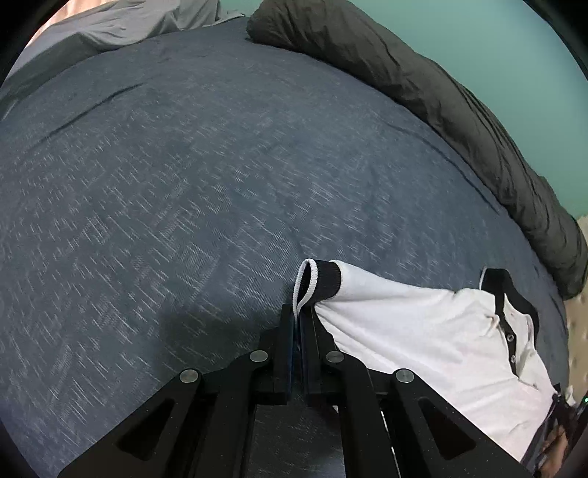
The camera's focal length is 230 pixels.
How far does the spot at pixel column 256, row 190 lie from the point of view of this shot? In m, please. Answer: It's roughly 0.175 m from the lens.
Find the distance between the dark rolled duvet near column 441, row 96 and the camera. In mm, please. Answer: Approximately 400 mm.
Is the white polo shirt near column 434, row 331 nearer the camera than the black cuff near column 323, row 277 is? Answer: No
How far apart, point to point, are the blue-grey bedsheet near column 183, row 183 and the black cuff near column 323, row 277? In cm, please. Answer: Just about 12.6 cm.
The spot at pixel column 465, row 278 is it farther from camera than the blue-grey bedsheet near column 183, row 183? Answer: Yes
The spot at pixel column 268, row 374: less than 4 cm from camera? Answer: No
